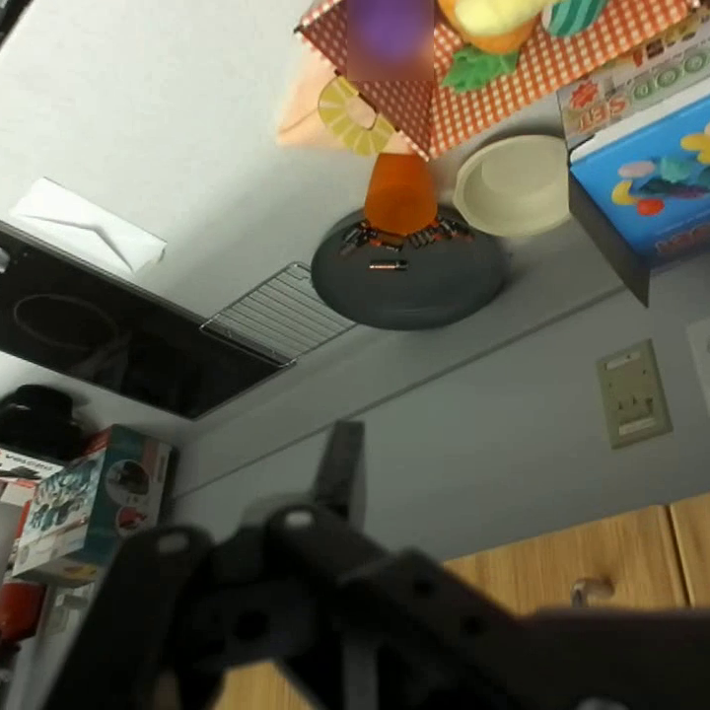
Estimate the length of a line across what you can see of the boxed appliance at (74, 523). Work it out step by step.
Real size ≈ 36.5 cm
Edges: (18, 576), (163, 442)
Size in pixels = √((163 - 18)² + (576 - 442)²) = 197 px
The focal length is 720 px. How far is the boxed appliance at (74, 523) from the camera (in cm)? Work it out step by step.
Distance from the camera = focal length · real size / size in pixels = 720 · 36.5 / 197 = 133.4 cm
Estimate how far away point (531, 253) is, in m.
0.973
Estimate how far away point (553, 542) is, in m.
0.388
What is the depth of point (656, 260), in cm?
73.8
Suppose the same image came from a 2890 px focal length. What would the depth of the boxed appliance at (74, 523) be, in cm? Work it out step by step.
Distance from the camera = focal length · real size / size in pixels = 2890 · 36.5 / 197 = 535.5 cm
